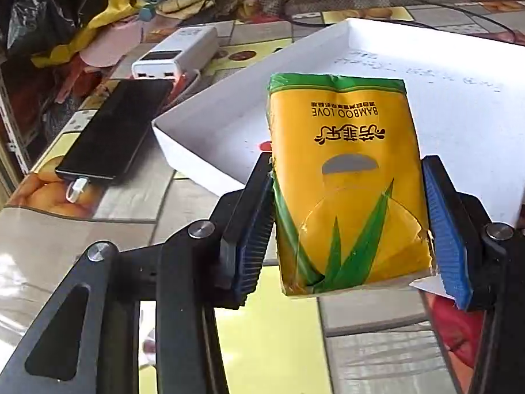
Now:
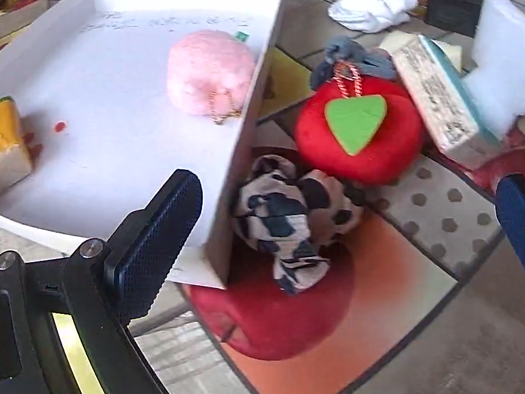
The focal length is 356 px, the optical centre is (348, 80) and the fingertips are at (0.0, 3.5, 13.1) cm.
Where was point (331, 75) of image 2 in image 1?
out of view
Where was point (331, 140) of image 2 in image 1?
out of view
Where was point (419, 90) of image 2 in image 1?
out of view
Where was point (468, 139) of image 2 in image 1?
out of view
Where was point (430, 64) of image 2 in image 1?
out of view
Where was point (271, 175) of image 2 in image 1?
out of view
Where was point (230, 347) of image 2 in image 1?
[456, 356]
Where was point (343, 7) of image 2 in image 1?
out of view
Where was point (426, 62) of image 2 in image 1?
out of view
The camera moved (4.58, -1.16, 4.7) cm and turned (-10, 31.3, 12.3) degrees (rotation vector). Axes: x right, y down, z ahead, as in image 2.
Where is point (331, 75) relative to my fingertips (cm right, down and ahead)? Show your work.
In image 1: out of view, so can't triangulate
Depth ≈ 20.2 cm
Right of the camera = (x - centre x) * depth / focal length = (331 - 348) * 20.2 / 356 = -1.0 cm
Down from the camera = (y - centre y) * depth / focal length = (75 - 80) * 20.2 / 356 = -0.3 cm
Offset = (right, down, depth) - fingertips = (-1.0, -0.3, 20.2) - (0.0, 3.5, 13.1) = (-1.0, -3.8, 7.1) cm
Between the fingers? no
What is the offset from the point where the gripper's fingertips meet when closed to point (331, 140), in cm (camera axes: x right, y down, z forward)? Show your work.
In image 1: out of view, so can't triangulate
Depth ≈ 17.1 cm
Right of the camera = (x - centre x) * depth / focal length = (331 - 348) * 17.1 / 356 = -0.8 cm
Down from the camera = (y - centre y) * depth / focal length = (140 - 80) * 17.1 / 356 = 2.9 cm
Offset = (right, down, depth) - fingertips = (-0.8, 2.9, 17.1) - (0.0, 3.5, 13.1) = (-0.8, -0.6, 4.0) cm
Between the fingers? no
